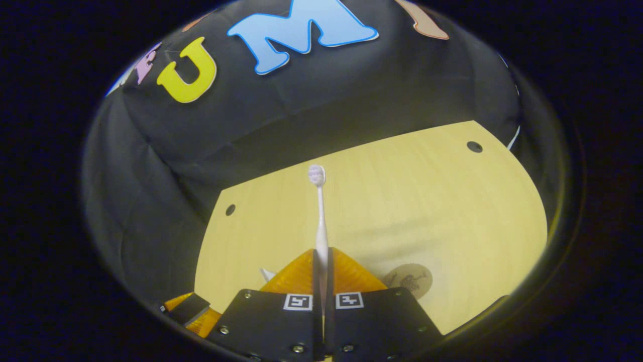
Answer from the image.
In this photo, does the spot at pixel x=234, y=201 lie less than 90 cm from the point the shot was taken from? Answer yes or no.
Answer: yes
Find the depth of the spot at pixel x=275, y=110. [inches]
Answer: 15.5 in
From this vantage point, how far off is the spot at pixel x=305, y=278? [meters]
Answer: 0.095 m
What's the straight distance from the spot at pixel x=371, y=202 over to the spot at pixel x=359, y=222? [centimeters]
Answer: 6.1 cm
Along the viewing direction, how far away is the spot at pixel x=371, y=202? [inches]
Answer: 14.0 in
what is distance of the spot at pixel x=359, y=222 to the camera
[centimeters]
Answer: 33.1 cm
